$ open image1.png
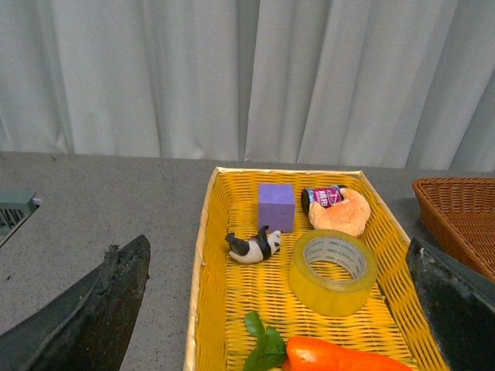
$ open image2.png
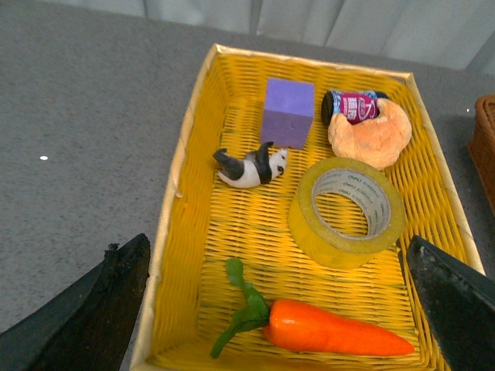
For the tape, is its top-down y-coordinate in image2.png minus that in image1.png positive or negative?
negative
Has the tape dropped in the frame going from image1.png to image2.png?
no
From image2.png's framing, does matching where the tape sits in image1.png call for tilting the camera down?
no
